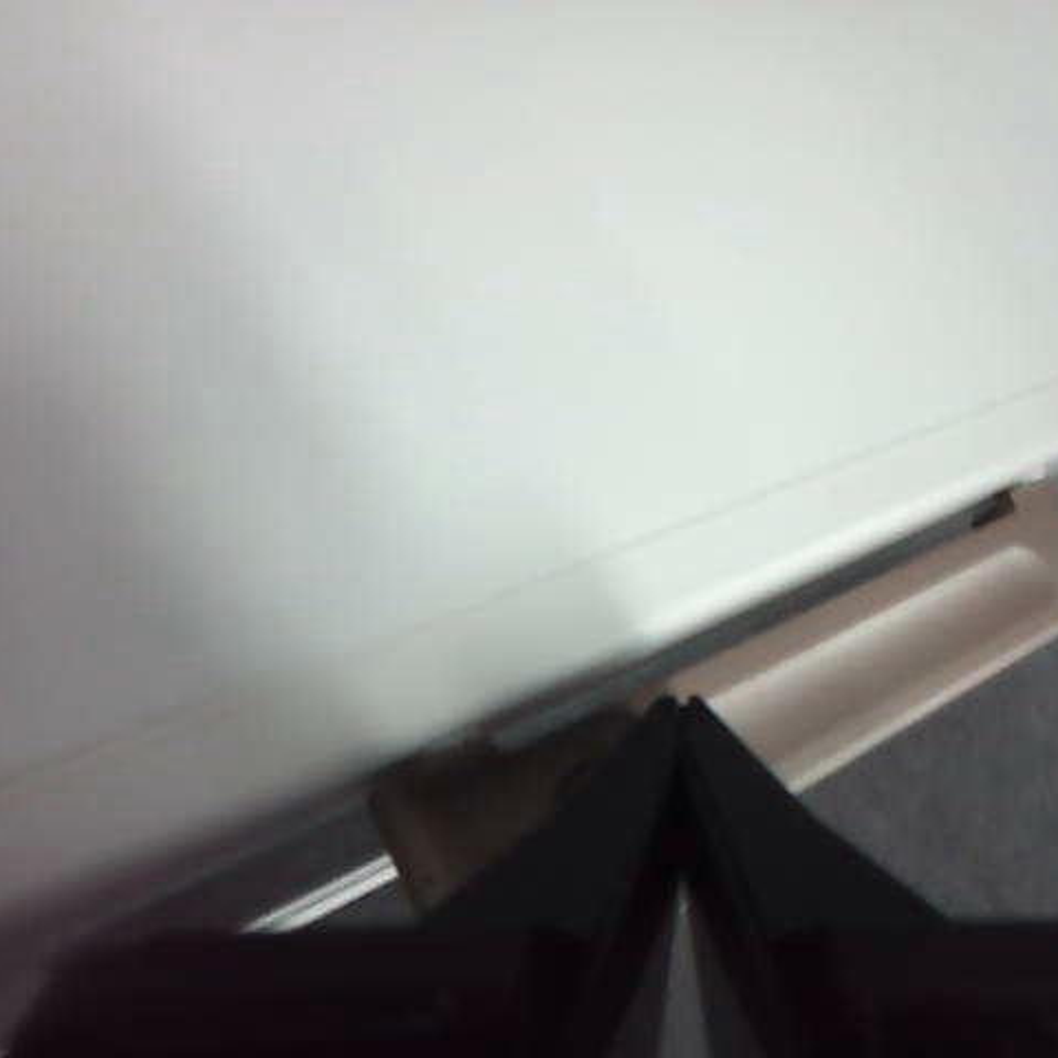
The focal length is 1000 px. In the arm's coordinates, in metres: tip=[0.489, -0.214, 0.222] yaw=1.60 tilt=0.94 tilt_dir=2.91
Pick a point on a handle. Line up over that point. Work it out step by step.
Handle: pixel (880, 651)
Where the gripper would land: (672, 782)
Error right in the image ≈ 0.038 m
Error up in the image ≈ 0.027 m
Image right, in the arm's axes = (cos(yaw), sin(yaw)) = (cos(1.60), sin(1.60)) = (-0.029, 1.000)
Image up, in the arm's axes = (-sin(yaw), cos(yaw)) = (-1.000, -0.029)
Move = error right × image right + error up × image up = 0.038 × (-0.029, 1.000) + 0.027 × (-1.000, -0.029) = (-0.028, 0.037) m
Goal = tip + move = (0.489, -0.214) + (-0.028, 0.037) = (0.461, -0.177) m
Length of the move = √((-0.028)² + 0.037²) = 0.046 m
Lined up before moving (within 0.02 m)? 0.046 ≥ 0.02, so no
